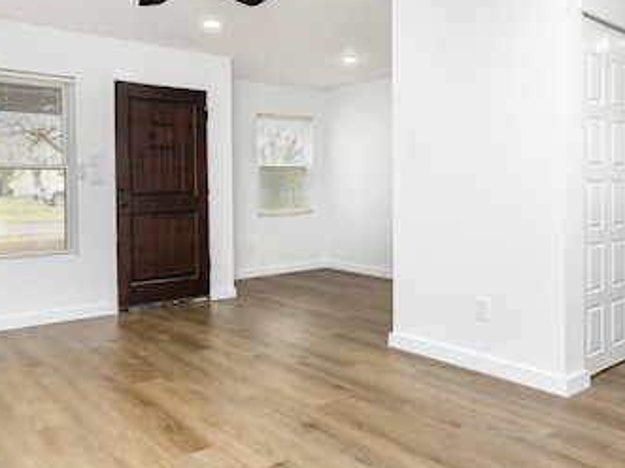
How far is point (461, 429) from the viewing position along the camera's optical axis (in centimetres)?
273

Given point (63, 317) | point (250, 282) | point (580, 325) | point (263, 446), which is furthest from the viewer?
point (250, 282)

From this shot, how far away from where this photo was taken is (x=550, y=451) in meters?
2.50

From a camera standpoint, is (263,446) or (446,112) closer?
(263,446)

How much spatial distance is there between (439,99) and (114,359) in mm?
2818

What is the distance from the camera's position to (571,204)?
3.11 meters

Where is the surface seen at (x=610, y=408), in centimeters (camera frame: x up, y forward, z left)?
(-89, 296, -154)

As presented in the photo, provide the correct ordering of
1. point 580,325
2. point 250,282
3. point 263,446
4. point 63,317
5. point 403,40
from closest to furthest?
point 263,446 < point 580,325 < point 403,40 < point 63,317 < point 250,282

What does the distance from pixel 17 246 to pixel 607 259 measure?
452 cm

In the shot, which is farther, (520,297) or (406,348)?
(406,348)

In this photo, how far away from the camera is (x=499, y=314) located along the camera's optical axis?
3.43 m

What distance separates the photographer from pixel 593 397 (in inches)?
123

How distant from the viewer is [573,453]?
248 centimetres

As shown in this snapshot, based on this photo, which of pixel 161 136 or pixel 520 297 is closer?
pixel 520 297

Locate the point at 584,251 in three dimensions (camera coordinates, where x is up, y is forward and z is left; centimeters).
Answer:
(-10, 323, -156)

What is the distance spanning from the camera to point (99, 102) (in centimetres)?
504

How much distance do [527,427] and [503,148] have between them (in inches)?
61.4

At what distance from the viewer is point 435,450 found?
2.52 meters

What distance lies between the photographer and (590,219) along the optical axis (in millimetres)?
3287

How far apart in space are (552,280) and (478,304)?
53cm

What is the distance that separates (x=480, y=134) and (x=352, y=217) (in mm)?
4405

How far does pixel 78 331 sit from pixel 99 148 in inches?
64.5

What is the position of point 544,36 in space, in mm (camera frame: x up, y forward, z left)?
(1112, 3080, -1304)
